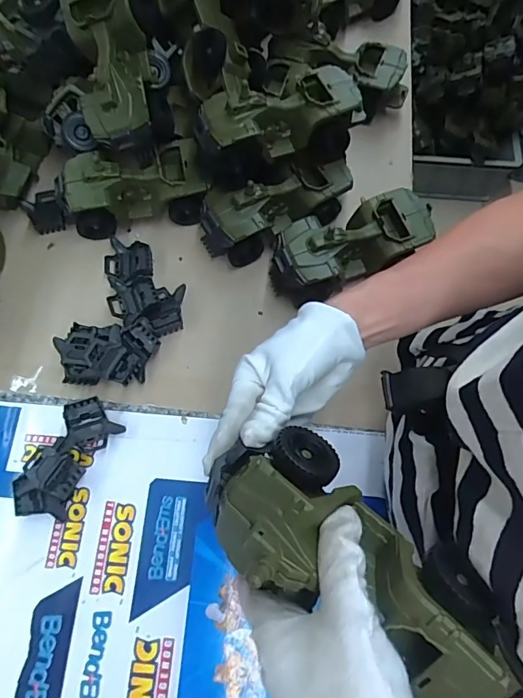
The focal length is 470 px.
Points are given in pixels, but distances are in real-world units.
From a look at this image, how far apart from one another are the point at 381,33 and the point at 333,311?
616 millimetres

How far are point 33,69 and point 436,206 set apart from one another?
1.189m

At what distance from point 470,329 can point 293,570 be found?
259 millimetres

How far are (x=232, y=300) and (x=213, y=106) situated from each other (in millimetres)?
211

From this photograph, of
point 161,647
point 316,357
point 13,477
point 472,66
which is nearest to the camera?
point 316,357

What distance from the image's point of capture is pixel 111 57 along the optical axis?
19.57 inches

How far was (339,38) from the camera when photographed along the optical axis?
719 mm

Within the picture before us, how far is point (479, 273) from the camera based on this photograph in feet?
1.143

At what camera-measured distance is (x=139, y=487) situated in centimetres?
49.0

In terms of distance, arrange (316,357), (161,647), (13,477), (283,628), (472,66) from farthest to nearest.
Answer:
(472,66), (13,477), (161,647), (316,357), (283,628)

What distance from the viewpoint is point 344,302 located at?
0.350 metres

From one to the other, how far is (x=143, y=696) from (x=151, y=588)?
89mm

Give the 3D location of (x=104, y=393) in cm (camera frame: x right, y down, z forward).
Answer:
(-17.5, 5.0, 51.9)

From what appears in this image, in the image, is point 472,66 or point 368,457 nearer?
point 368,457

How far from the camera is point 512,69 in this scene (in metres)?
1.228

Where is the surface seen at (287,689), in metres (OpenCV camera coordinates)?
(0.014, 0.177, 0.242)

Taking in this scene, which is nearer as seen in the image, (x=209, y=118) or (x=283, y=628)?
(x=283, y=628)

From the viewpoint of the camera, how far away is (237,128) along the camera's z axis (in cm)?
48.3

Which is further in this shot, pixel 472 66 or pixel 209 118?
pixel 472 66

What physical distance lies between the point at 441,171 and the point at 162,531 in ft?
4.111

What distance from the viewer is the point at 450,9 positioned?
126.6 cm

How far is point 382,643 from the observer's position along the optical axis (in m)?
0.231

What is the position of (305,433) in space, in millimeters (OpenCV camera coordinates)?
(30, 58, 320)
